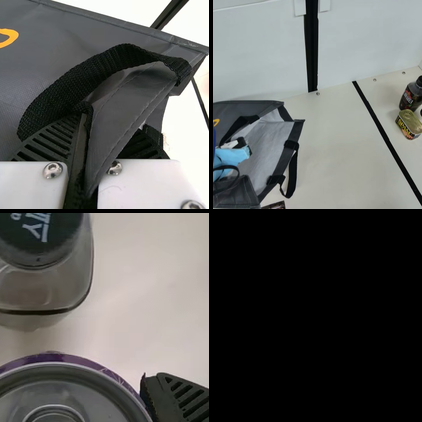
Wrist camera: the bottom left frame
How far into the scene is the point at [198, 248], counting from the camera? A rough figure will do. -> Approximately 341 millimetres
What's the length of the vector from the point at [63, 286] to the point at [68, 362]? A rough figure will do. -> Approximately 87 millimetres
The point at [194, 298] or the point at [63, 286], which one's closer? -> The point at [63, 286]
